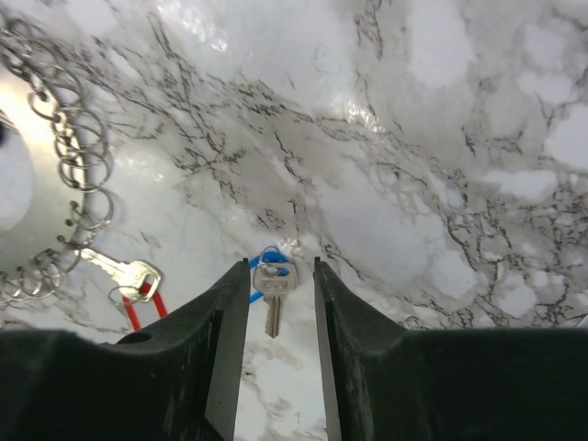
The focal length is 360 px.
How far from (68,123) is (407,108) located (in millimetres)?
175

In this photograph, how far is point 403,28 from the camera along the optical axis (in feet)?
0.560

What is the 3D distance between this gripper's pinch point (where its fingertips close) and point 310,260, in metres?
0.062

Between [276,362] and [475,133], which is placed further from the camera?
[276,362]

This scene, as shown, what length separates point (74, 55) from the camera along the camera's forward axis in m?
0.175

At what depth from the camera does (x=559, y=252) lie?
0.677 ft

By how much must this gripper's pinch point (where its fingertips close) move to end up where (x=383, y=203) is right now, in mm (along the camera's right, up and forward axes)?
(54, 30, 49)

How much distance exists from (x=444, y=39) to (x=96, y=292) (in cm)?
23.7

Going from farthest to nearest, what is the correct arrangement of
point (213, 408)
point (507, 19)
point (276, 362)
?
point (276, 362)
point (507, 19)
point (213, 408)

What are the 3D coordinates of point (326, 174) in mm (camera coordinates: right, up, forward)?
(16, 26, 193)

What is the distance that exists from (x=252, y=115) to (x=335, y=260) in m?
0.093

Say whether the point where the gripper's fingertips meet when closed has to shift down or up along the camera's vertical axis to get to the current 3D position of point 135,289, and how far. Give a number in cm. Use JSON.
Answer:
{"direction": "down", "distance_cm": 2.1}

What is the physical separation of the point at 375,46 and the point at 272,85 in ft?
0.175

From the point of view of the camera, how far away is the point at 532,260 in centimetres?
20.8

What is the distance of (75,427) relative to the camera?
40 mm

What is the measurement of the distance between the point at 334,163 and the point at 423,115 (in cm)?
5.1

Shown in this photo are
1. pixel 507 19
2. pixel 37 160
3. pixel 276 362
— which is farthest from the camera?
pixel 276 362

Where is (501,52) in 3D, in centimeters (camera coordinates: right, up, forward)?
(10.0, 8.3, 17.4)

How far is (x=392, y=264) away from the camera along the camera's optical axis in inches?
8.25

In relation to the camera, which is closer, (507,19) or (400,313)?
(507,19)

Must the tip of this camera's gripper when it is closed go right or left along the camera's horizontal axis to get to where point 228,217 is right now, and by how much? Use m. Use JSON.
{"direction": "left", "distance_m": 0.032}

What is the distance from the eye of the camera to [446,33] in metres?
0.171

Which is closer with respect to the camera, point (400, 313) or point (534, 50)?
point (534, 50)

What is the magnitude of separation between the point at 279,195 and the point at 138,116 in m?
0.084

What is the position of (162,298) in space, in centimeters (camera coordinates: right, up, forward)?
(-8.1, -4.6, 21.8)

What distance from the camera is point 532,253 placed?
20.7cm

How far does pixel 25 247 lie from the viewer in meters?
0.207
